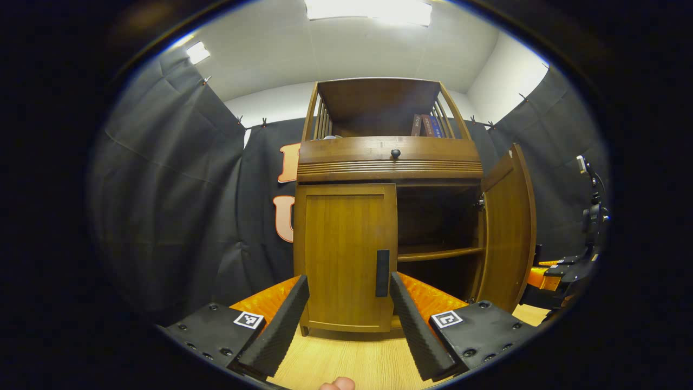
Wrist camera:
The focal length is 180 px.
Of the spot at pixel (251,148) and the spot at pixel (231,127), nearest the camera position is the spot at pixel (231,127).
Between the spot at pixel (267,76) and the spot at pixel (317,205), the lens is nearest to the spot at pixel (317,205).
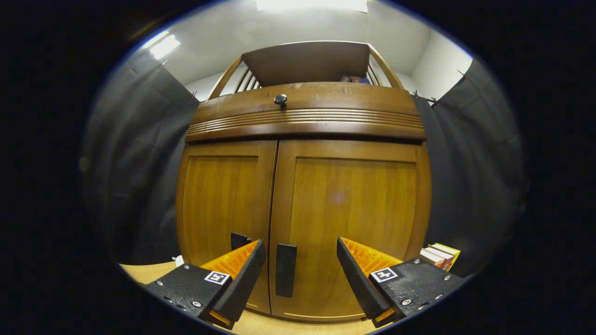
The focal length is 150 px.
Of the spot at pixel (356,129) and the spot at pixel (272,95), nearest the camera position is the spot at pixel (356,129).
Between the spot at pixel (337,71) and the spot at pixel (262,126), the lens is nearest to the spot at pixel (262,126).
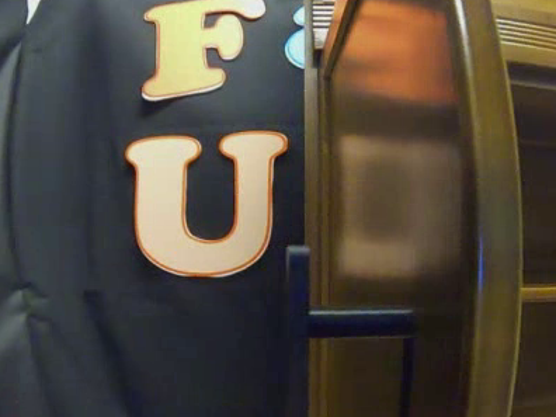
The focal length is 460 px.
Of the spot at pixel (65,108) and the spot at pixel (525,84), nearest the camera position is the spot at pixel (525,84).
